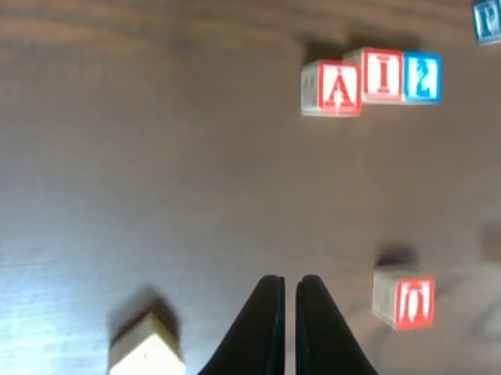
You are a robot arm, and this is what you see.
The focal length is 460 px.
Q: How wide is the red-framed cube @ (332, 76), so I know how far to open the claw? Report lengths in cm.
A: ~3.7 cm
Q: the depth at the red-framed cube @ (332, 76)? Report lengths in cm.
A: ~28.1 cm
